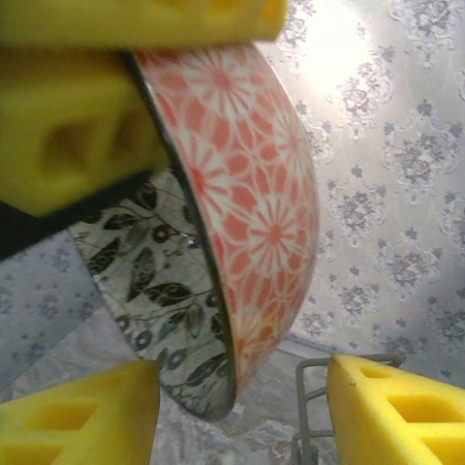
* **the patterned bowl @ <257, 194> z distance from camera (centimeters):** 6
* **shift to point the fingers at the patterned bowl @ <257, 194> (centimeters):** 0 right, then 5 up
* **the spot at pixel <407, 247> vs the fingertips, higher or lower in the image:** higher
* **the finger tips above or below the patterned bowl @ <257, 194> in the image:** below
